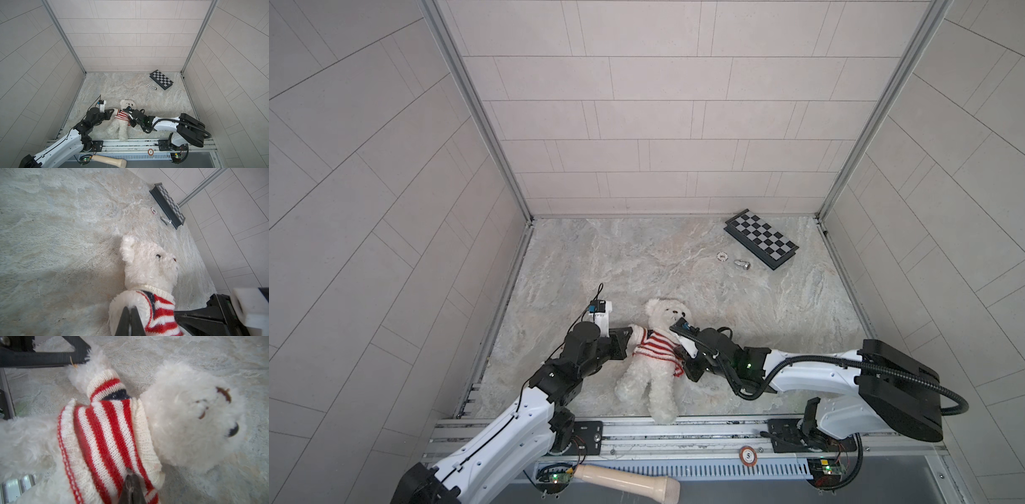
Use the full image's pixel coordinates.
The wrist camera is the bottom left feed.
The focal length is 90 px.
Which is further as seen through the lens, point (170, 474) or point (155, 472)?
point (170, 474)

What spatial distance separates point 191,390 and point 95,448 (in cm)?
9.7

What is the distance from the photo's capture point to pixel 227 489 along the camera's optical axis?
0.428 ft

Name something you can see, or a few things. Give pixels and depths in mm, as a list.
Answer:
- sleeve (104, 384): 101 mm

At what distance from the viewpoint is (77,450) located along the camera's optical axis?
8.4 centimetres

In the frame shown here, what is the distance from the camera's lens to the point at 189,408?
7.9 cm

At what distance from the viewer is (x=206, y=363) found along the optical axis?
217mm

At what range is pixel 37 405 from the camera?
0.233m

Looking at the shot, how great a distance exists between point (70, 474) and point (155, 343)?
34.0cm

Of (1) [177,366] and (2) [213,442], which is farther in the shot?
(1) [177,366]

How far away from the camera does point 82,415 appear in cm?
9.1

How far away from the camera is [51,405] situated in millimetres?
227

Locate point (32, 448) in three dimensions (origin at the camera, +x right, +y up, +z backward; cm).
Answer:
(-10.2, -2.1, -9.9)

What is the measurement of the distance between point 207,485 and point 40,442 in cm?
21.7

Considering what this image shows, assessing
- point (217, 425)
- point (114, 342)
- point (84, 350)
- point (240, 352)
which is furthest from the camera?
point (114, 342)

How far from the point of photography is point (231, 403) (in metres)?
0.075

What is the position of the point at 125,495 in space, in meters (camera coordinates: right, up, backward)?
(-0.003, -0.046, -0.067)

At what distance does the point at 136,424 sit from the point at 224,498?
0.157 metres
